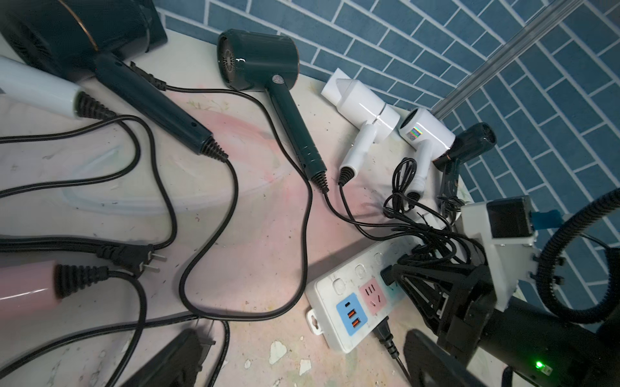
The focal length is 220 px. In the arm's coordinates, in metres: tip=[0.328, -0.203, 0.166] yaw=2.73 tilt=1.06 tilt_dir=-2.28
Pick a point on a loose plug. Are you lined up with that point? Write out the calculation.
Loose plug: pixel (134, 258)
Where the gripper would land if lowered straight down: (231, 336)
Error right in the image: about -0.095 m
Error up in the image: about 0.055 m
Image right, in the arm's axes = (cos(yaw), sin(yaw)) = (cos(2.73), sin(2.73)) = (-0.916, 0.400)
Image up, in the arm's axes = (-sin(yaw), cos(yaw)) = (-0.400, -0.916)
Move = error right * image right + error up * image up = -0.095 * (-0.916, 0.400) + 0.055 * (-0.400, -0.916) = (0.065, -0.088) m
Goal = tip + move = (0.328, -0.203) + (0.065, -0.088) = (0.393, -0.291) m
Distance to move = sqrt(0.065^2 + (-0.088)^2) = 0.109 m
Lined up (within 0.02 m)? 0.109 >= 0.02, so no
